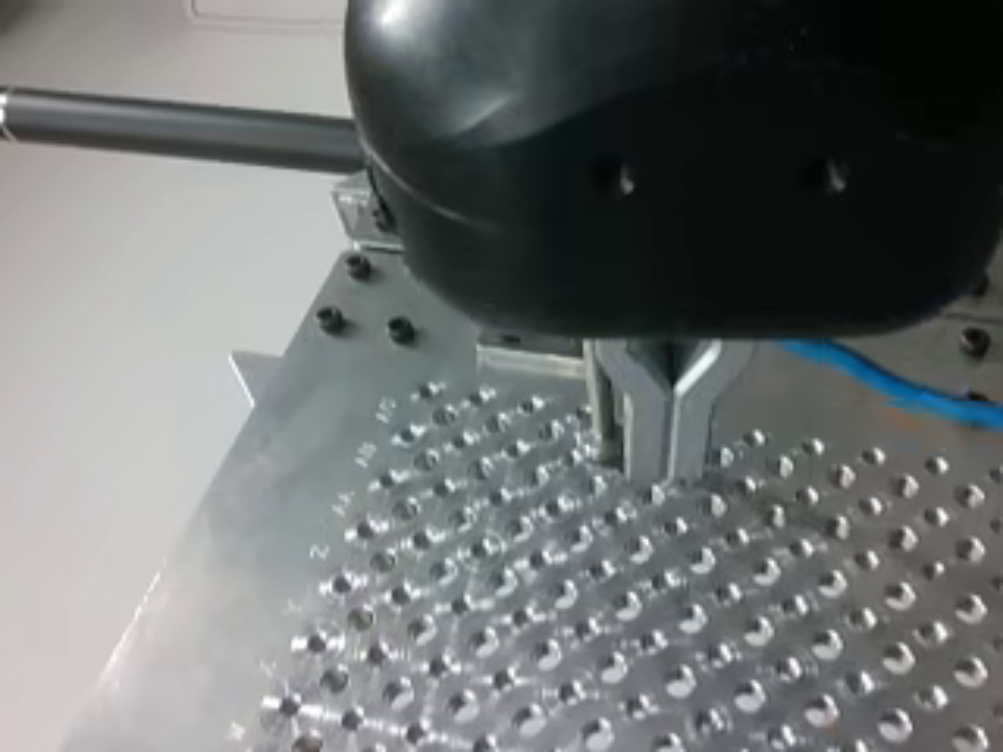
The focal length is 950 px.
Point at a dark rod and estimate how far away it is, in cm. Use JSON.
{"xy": [199, 133], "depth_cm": 51.7}
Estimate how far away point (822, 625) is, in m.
0.281
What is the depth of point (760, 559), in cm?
29.7
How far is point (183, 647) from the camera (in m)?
0.295
